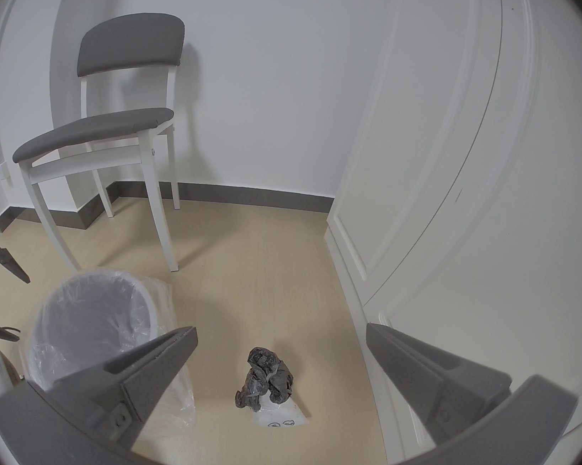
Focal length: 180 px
Next: the spot at pixel (256,351) or the spot at pixel (246,335), which is closer to the camera? Return JSON. -> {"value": "spot at pixel (256,351)"}
which of the spot at pixel (286,337) and the spot at pixel (144,151) does the camera see from farther away
Return JSON. -> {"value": "spot at pixel (286,337)"}
hey which is further back, the spot at pixel (176,139) or the spot at pixel (178,97)
Return JSON. -> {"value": "spot at pixel (176,139)"}
what depth is the spot at pixel (246,245) at
Report lengths in m. Return JSON. -> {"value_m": 0.680}
